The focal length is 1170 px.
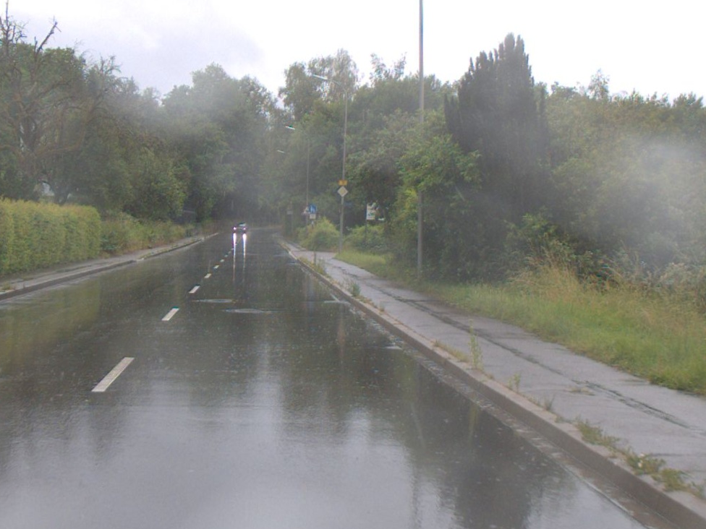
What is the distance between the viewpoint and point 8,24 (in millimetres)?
58298

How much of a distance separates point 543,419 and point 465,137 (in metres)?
17.7

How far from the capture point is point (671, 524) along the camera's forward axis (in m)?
6.84

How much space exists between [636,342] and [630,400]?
3683 millimetres

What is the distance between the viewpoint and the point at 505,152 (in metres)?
25.8

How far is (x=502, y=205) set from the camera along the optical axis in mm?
26014

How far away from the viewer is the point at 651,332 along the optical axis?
15.8 metres

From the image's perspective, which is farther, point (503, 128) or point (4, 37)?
point (4, 37)

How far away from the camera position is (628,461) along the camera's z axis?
25.1ft

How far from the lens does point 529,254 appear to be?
25914 mm

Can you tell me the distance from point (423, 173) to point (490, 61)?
2.83 metres

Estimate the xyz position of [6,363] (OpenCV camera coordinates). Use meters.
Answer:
(-9.70, 2.66, 32.17)

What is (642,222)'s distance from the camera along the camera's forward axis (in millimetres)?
26244

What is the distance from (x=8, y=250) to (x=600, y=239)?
53.4 feet

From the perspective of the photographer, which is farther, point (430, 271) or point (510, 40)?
point (430, 271)

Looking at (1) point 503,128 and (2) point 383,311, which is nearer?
(2) point 383,311

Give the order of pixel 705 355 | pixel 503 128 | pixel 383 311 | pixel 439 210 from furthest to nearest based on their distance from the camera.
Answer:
1. pixel 439 210
2. pixel 503 128
3. pixel 383 311
4. pixel 705 355

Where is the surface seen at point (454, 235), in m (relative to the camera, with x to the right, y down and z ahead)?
(2.49, -0.70, 28.98)

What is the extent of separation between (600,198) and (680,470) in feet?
64.9

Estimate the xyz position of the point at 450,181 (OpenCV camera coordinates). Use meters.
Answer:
(2.17, -1.78, 26.31)

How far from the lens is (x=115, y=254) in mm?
57303

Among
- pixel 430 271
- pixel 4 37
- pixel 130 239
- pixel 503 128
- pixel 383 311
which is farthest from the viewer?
pixel 130 239

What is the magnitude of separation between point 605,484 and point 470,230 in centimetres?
2002
